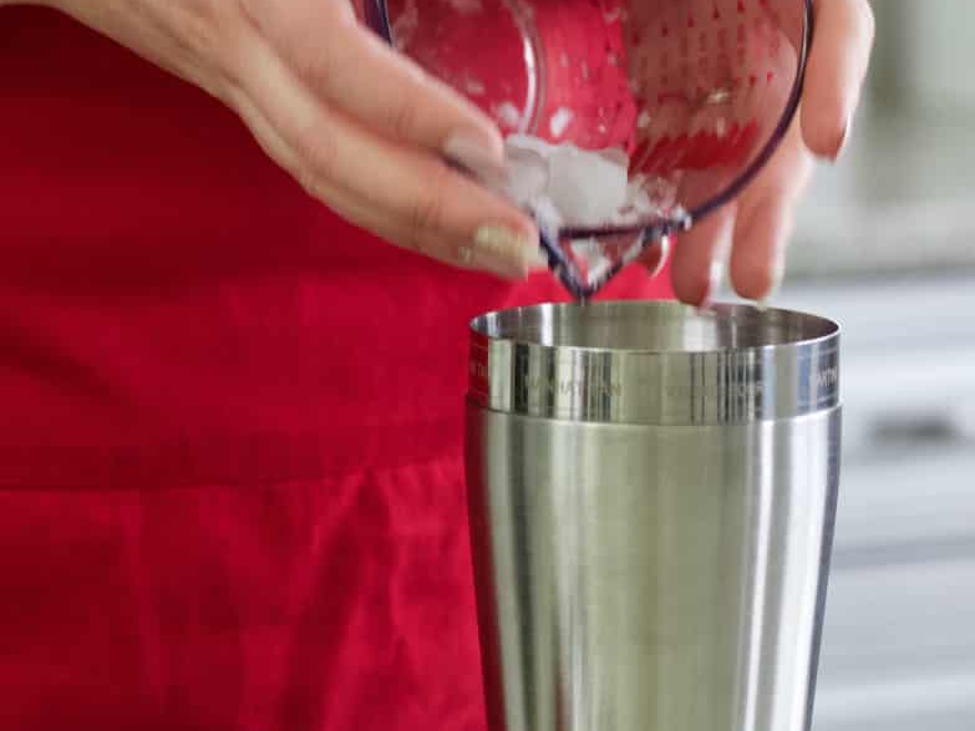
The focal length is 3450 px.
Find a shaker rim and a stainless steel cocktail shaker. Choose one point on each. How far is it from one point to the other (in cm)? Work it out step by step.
Shaker rim: pixel (664, 308), depth ~ 88.6 cm
Stainless steel cocktail shaker: pixel (653, 640), depth ~ 81.2 cm
Gap across the image ~ 8.2 cm
Depth gap = 88.6 - 81.2 = 7.4 cm
Distance = sqrt(gap across the image**2 + depth gap**2) = sqrt(8.2**2 + 7.4**2) = 11.0 cm
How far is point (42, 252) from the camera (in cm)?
103.1
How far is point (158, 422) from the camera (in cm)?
103.5
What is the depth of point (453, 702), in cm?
110.3
